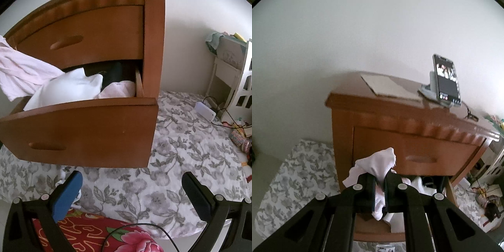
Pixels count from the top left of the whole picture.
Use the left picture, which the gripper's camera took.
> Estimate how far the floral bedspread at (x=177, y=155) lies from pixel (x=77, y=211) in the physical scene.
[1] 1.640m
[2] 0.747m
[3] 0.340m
3
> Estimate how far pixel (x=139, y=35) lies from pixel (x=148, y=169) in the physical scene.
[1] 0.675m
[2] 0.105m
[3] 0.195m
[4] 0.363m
4
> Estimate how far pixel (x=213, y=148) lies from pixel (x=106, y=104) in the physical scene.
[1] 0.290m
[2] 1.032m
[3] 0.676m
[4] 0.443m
4
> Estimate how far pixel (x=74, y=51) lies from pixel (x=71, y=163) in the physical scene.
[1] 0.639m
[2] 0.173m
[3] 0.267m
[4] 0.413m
3
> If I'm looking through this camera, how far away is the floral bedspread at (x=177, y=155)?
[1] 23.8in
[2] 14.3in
2
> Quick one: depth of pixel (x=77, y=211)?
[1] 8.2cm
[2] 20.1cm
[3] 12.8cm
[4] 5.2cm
2
